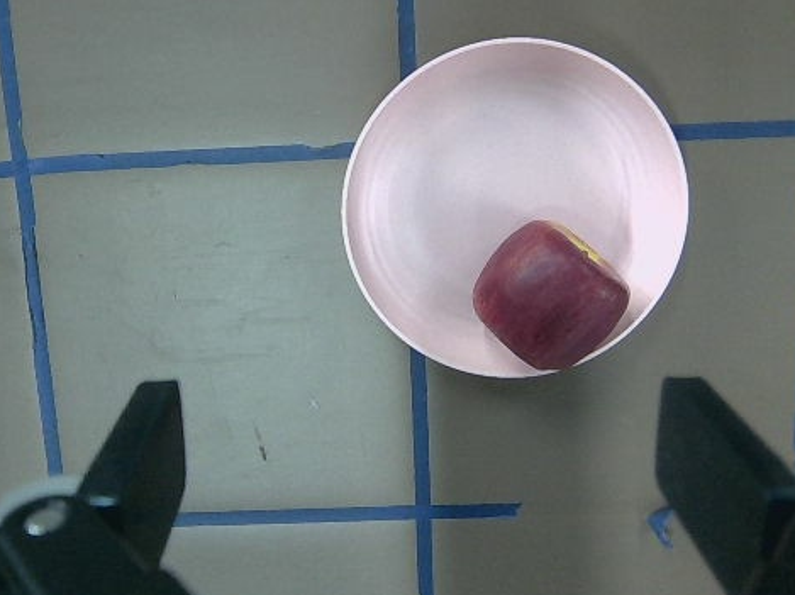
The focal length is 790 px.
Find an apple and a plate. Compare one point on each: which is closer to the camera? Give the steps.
Apple: pixel (548, 297), depth ~ 40.4 cm
Plate: pixel (511, 133), depth ~ 46.2 cm
Depths: 40.4 < 46.2
Answer: apple
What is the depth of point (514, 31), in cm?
45.9
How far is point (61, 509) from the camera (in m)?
0.101
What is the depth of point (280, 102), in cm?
47.0
